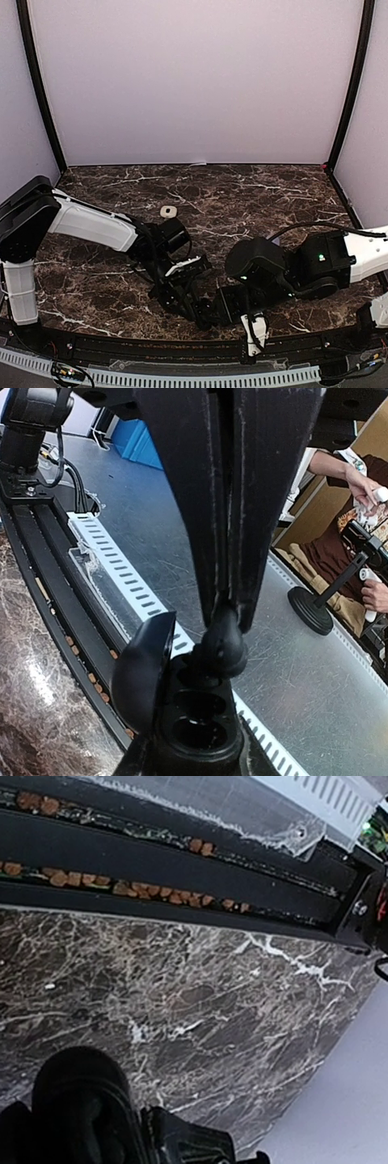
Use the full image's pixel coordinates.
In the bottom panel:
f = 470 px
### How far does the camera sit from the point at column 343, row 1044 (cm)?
about 68.5 centimeters

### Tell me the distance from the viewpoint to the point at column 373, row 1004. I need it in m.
about 0.654 meters

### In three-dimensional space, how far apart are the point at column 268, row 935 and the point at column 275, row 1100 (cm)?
about 35.7 centimeters

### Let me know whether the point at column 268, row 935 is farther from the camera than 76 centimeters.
no

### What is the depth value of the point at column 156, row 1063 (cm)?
about 34.3 centimeters

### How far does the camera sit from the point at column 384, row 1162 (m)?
about 0.644 meters

